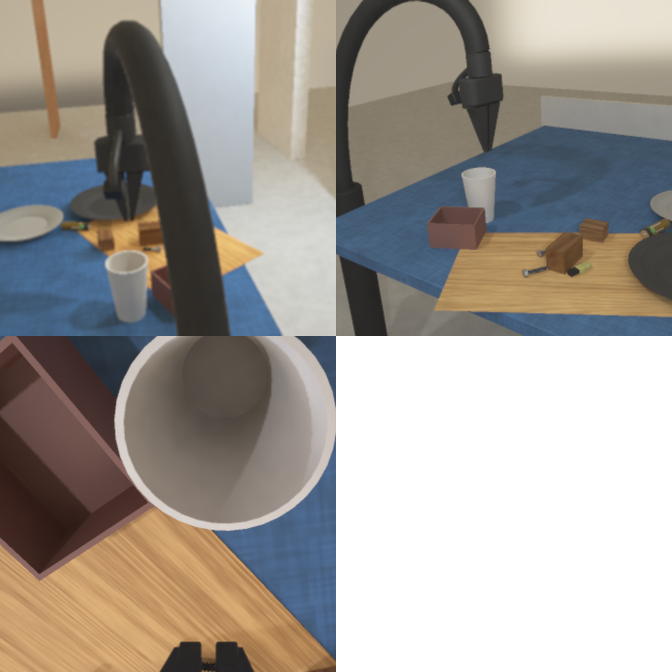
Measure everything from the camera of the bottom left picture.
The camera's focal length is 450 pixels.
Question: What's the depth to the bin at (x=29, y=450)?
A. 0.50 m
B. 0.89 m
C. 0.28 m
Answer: C. 0.28 m

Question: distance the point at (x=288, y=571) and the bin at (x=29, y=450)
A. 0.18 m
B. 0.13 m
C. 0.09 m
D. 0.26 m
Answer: A. 0.18 m

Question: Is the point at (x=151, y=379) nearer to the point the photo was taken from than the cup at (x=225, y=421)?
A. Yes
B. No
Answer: A. Yes

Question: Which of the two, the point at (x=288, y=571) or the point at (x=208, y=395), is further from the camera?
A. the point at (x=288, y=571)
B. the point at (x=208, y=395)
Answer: A. the point at (x=288, y=571)

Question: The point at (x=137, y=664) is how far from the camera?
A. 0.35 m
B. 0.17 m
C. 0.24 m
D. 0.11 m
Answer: A. 0.35 m

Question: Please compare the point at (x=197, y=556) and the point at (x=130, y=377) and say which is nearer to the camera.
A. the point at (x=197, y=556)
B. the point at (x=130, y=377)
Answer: B. the point at (x=130, y=377)

